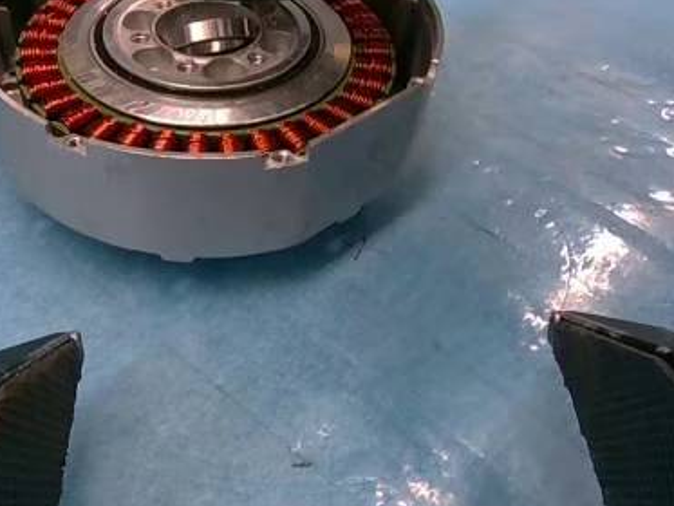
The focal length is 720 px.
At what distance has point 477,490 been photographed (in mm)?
115

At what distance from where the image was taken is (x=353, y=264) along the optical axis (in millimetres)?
139

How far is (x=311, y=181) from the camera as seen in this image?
118mm

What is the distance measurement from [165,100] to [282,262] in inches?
1.47

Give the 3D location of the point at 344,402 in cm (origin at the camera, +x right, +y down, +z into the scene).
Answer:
(0.1, 2.5, 12.0)

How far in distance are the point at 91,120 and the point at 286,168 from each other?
38mm

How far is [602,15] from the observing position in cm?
21.9

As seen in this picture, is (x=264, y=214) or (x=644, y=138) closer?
(x=264, y=214)

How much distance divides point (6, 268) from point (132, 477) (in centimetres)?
4.8

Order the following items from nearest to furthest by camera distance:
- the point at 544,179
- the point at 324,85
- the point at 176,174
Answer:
1. the point at 176,174
2. the point at 324,85
3. the point at 544,179

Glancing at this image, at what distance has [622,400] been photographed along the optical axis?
90mm

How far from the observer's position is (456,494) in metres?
0.11

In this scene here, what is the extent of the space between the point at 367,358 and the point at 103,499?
5.0cm

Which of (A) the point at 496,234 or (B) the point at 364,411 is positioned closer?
(B) the point at 364,411

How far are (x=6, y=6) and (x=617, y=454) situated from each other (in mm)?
135

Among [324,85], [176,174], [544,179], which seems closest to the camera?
[176,174]

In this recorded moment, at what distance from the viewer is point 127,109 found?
12.3cm

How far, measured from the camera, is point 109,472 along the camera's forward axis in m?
0.10

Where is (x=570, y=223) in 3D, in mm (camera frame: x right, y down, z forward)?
(49, -6, 158)

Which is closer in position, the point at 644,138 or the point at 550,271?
the point at 550,271

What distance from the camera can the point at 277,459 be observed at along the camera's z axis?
0.11 meters

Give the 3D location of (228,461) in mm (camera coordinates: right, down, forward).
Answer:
(-17, 32, 109)
